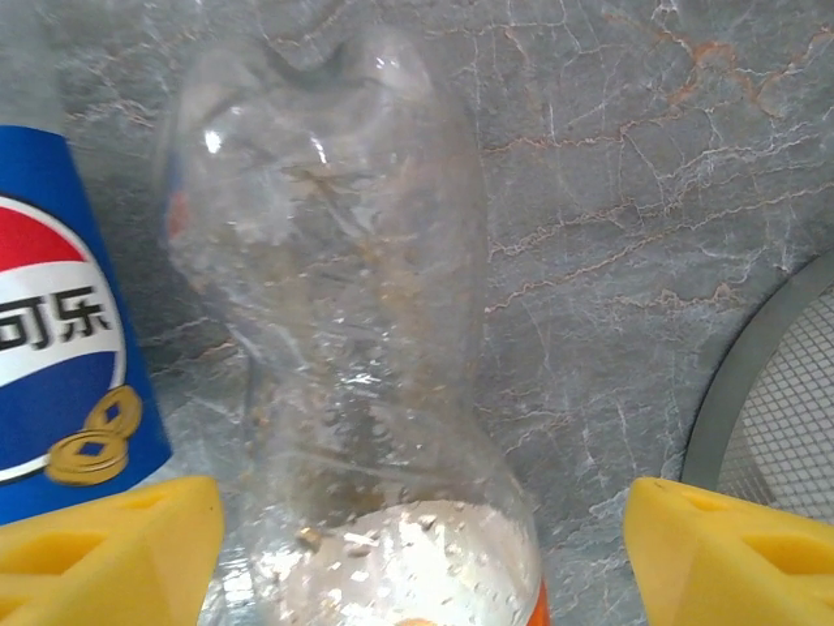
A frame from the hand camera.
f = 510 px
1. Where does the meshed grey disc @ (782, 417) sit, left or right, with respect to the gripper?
The answer is right.
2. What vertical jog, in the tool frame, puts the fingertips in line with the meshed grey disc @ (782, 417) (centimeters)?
Shift 2.2 centimeters down.
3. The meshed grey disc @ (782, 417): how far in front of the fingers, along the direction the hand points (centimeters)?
Estimated 5.2 centimeters.
